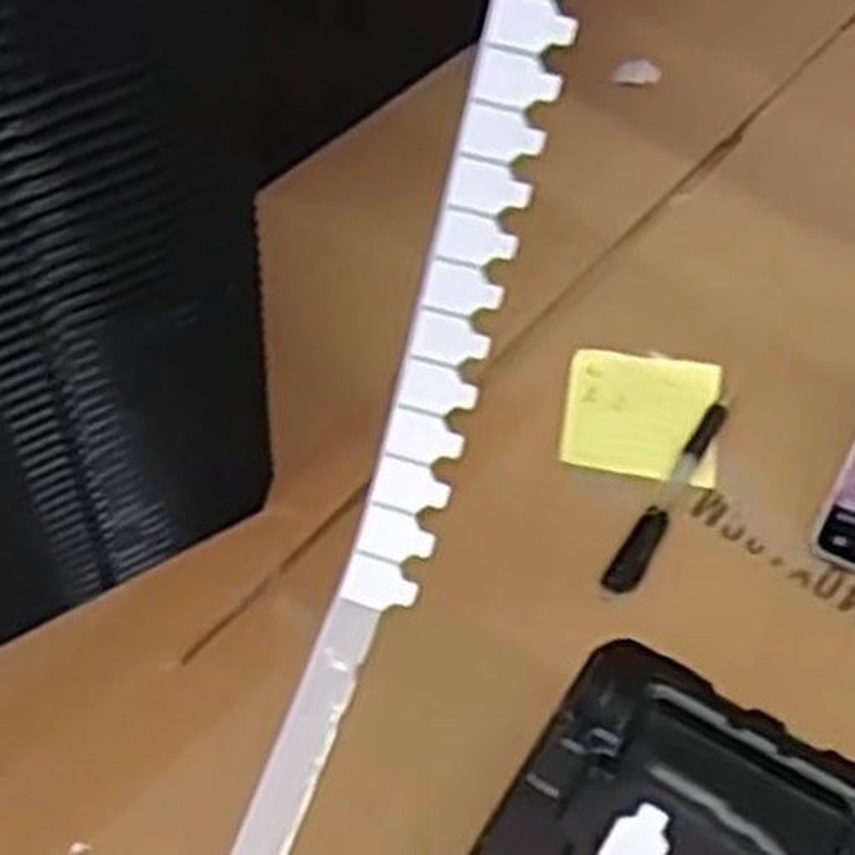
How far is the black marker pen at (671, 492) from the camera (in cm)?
62.4
